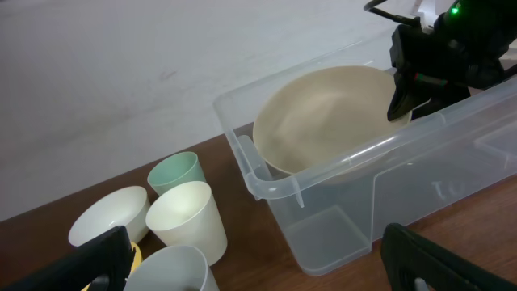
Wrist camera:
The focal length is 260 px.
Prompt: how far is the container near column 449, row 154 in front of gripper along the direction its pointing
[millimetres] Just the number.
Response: 139

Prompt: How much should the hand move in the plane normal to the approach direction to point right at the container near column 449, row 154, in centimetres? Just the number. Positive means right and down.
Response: [+17.4, +3.9]

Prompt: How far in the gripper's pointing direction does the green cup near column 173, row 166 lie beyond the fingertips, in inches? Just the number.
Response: 10.9

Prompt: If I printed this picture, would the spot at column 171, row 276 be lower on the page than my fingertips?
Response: yes

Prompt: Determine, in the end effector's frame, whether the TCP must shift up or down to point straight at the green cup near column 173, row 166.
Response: down

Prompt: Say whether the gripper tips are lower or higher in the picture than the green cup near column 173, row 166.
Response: lower

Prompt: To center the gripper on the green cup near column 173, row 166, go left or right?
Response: left

